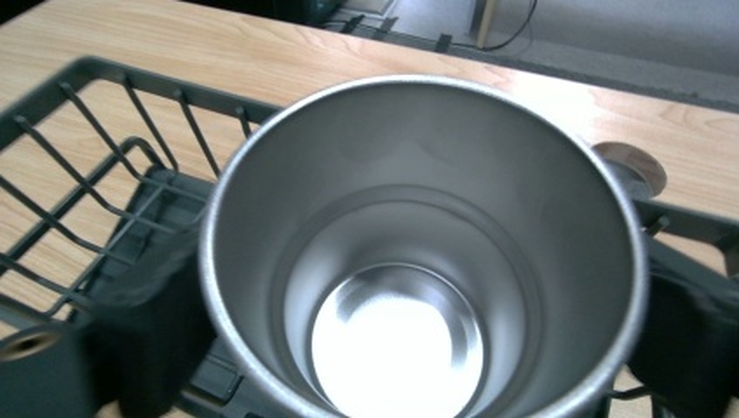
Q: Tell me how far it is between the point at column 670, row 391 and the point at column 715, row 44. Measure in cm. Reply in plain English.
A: Straight-line distance, the point at column 670, row 391 to the point at column 715, row 44: 209.2 cm.
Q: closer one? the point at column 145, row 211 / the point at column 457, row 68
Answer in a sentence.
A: For the point at column 145, row 211 versus the point at column 457, row 68, closer to the camera is the point at column 145, row 211.
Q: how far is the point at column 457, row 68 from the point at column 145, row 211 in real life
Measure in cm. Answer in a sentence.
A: Measured in 3D, the distance from the point at column 145, row 211 to the point at column 457, row 68 is 25.2 cm.
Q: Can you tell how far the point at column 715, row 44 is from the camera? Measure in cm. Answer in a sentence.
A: The estimated depth of the point at column 715, row 44 from the camera is 151.2 cm.
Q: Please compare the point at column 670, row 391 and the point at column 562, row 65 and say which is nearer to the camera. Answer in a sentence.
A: Of the point at column 670, row 391 and the point at column 562, row 65, the shallower in depth is the point at column 670, row 391.
